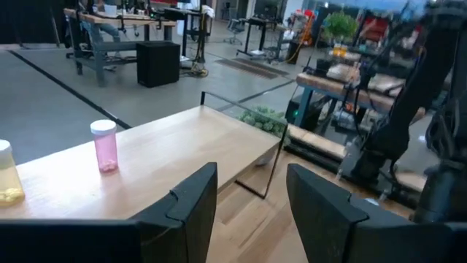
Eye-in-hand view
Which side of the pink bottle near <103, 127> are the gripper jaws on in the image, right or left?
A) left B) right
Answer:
B
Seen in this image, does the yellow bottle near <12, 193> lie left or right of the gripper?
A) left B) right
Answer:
A
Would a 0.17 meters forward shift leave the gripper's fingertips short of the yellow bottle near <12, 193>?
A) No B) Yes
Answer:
A
